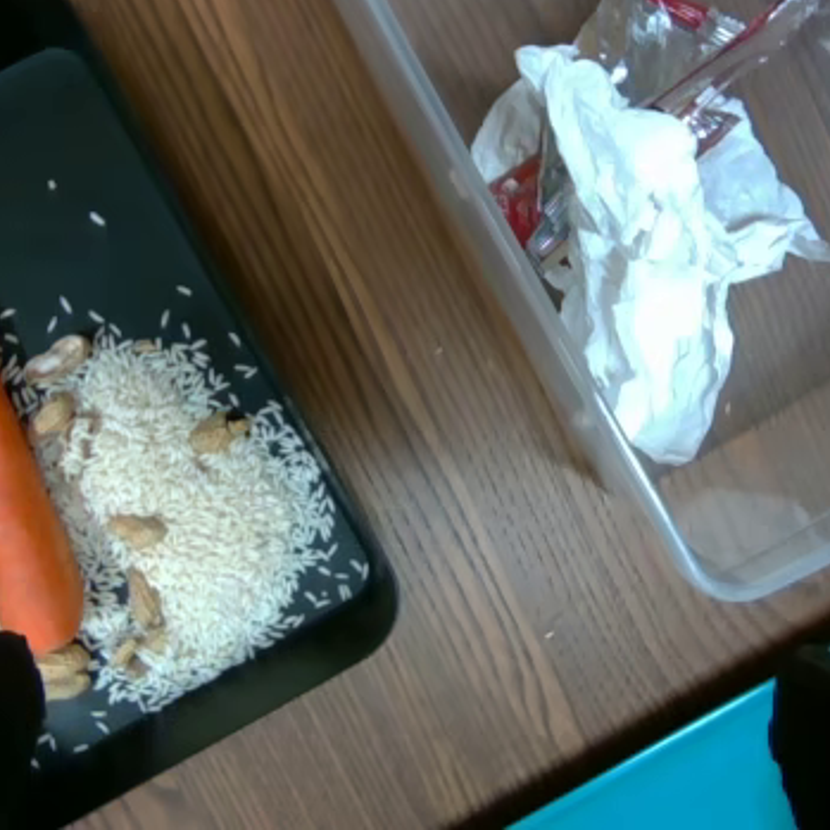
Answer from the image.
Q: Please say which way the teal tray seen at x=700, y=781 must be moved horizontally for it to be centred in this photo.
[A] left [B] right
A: [A] left
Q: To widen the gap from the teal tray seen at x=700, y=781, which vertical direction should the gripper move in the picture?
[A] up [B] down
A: [A] up
